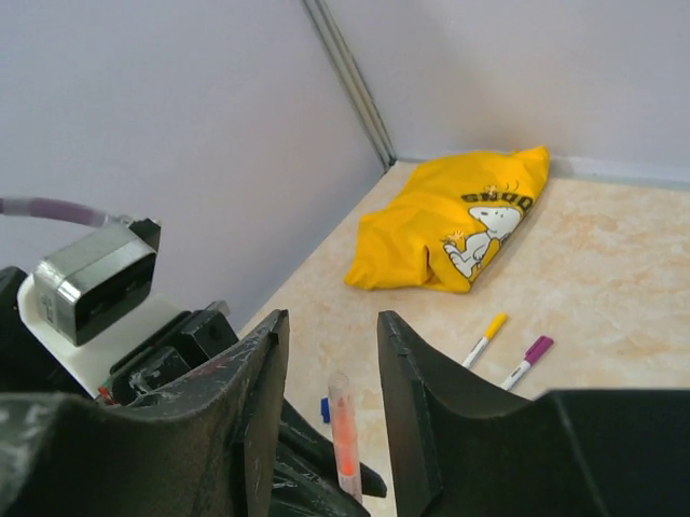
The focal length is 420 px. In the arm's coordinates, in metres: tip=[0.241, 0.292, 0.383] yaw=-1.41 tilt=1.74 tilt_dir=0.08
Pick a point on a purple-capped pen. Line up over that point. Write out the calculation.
Purple-capped pen: at (525, 361)
Spot straight below the gripper: below the image
Gap right in the image ≈ 0.071 m
Gap up in the image ≈ 0.198 m
Image right, in the arm's axes = (cos(yaw), sin(yaw)) = (cos(-1.41), sin(-1.41)) = (0.160, -0.987)
Image up, in the arm's axes = (-sin(yaw), cos(yaw)) = (0.987, 0.160)
Move = gap right · image right + gap up · image up = 0.071 · (0.160, -0.987) + 0.198 · (0.987, 0.160) = (0.207, -0.038) m
New position = tip + move = (0.241, 0.292) + (0.207, -0.038) = (0.448, 0.254) m
Distance to move = √(0.207² + (-0.038)²) = 0.210 m
Lined up before moving (within 0.02 m)? 0.210 ≥ 0.02, so no
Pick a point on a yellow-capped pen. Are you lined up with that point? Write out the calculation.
Yellow-capped pen: at (485, 337)
Spot straight below the gripper: below the image
Gap right in the image ≈ 0.037 m
Gap up in the image ≈ 0.245 m
Image right, in the arm's axes = (cos(yaw), sin(yaw)) = (cos(-1.41), sin(-1.41)) = (0.160, -0.987)
Image up, in the arm's axes = (-sin(yaw), cos(yaw)) = (0.987, 0.160)
Move = gap right · image right + gap up · image up = 0.037 · (0.160, -0.987) + 0.245 · (0.987, 0.160) = (0.248, 0.003) m
New position = tip + move = (0.241, 0.292) + (0.248, 0.003) = (0.489, 0.295) m
Distance to move = √(0.248² + 0.003²) = 0.248 m
Lined up (within 0.02 m)? 0.248 ≥ 0.02, so no
